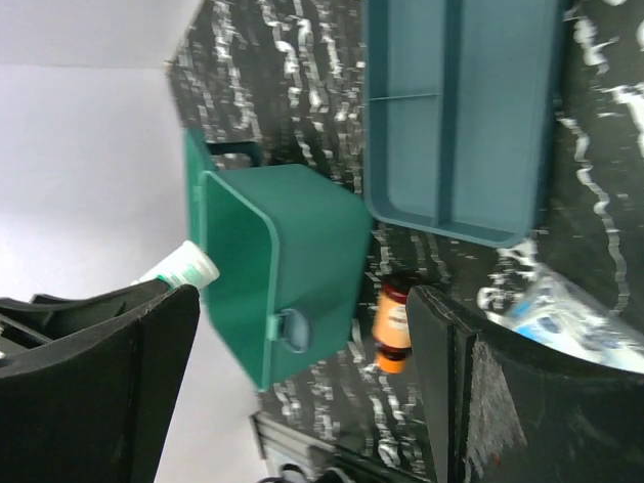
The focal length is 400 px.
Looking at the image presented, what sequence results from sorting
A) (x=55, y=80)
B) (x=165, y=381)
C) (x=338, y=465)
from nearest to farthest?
1. (x=165, y=381)
2. (x=338, y=465)
3. (x=55, y=80)

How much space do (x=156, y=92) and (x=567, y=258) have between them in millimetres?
804

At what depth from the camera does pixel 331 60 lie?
422mm

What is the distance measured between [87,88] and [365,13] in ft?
2.079

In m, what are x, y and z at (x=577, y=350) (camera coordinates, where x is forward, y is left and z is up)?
(0.265, -0.171, -0.073)

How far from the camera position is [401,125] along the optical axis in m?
0.363

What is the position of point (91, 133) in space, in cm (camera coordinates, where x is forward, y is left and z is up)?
(73.9, 42.4, 19.9)

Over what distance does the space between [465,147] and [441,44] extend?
8.3 centimetres

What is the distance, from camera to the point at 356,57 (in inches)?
15.44

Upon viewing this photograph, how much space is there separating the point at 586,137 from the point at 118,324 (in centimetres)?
27.9

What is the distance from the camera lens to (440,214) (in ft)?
1.084

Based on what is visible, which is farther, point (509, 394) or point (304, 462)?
point (304, 462)

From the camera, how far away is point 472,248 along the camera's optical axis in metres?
0.333

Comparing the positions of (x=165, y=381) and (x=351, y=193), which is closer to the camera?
(x=165, y=381)

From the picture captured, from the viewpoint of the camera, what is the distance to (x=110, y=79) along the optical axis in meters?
0.772

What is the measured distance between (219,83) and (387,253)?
1.334 feet

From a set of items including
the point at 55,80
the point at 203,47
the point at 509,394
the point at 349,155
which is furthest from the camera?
the point at 55,80

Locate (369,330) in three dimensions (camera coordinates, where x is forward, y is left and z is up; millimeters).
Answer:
(466, -55, -103)

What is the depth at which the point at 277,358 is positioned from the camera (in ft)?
1.353

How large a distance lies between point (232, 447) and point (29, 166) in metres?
0.636

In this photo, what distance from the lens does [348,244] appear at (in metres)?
0.402

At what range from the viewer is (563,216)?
27.2 cm

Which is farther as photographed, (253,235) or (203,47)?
(203,47)
